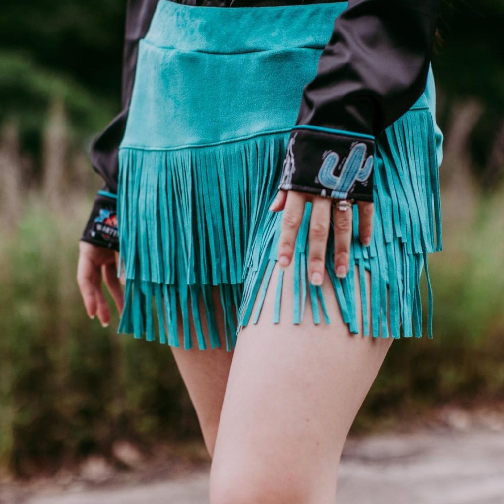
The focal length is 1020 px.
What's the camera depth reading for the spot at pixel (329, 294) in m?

About 1.18 meters.

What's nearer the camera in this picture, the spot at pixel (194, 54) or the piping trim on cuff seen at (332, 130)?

The piping trim on cuff seen at (332, 130).

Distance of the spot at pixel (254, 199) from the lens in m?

About 1.31 meters.

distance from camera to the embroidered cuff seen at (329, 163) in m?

About 1.14 meters.

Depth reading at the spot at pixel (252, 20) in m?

About 1.30 meters.

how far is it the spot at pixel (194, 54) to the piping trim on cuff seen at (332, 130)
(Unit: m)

About 0.29 meters.

